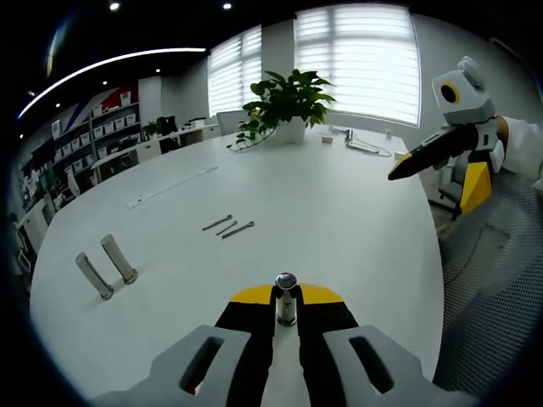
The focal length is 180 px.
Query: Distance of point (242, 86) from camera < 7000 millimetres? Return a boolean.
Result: True
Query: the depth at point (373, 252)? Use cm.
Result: From the viewpoint of this photo, point (373, 252) is 20.5 centimetres away.
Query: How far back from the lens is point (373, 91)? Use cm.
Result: The depth of point (373, 91) is 171.3 centimetres.
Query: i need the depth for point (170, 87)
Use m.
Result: Along the camera's viewing axis, point (170, 87) is 3.763 metres out.
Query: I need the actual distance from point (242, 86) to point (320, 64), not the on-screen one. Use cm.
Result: Straight-line distance, point (242, 86) to point (320, 64): 165.0 centimetres.
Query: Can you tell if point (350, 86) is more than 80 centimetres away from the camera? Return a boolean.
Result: True
